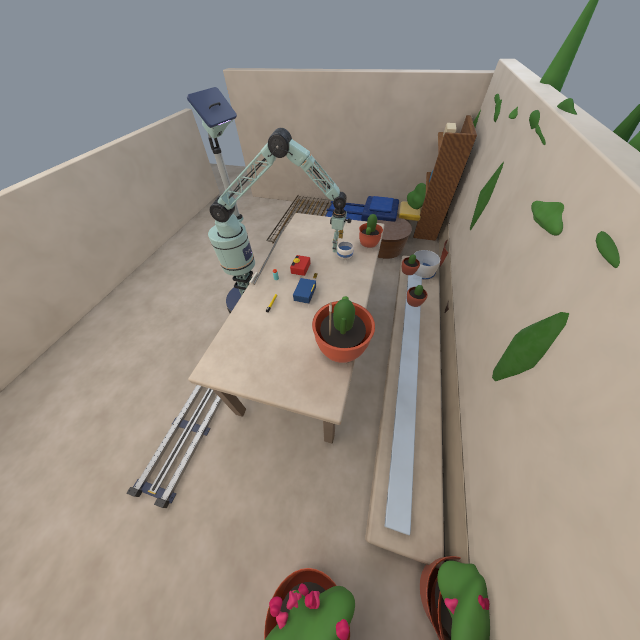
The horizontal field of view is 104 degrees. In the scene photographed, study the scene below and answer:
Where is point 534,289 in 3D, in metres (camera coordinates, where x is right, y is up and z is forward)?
(1.032, 0.147, 1.193)

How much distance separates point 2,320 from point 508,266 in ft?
12.979

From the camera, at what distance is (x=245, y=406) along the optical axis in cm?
209.9

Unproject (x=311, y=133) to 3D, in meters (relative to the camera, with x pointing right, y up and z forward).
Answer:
(-0.117, 2.569, 3.413)

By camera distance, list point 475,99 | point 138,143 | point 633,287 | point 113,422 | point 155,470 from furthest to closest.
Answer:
point 138,143 > point 475,99 > point 113,422 > point 155,470 > point 633,287

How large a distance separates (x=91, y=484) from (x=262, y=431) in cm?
123.6

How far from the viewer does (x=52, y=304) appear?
2.471 metres

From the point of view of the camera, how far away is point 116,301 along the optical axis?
9.517ft

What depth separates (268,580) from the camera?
4.791ft

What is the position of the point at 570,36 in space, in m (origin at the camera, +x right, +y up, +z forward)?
(1.585, 1.794, 1.568)

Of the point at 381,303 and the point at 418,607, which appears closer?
the point at 418,607

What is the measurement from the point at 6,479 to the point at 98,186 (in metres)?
2.728

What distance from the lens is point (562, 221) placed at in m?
1.096

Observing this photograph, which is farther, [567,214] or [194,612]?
[194,612]

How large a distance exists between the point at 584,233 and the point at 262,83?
386.1 cm

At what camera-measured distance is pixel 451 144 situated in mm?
2542

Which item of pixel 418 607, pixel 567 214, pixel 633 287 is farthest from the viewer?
pixel 418 607

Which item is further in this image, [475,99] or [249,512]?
[475,99]

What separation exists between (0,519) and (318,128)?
15.670 feet

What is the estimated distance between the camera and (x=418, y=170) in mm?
3404

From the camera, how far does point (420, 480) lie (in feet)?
5.392

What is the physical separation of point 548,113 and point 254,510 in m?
2.991

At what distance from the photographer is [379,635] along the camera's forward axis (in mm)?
1323
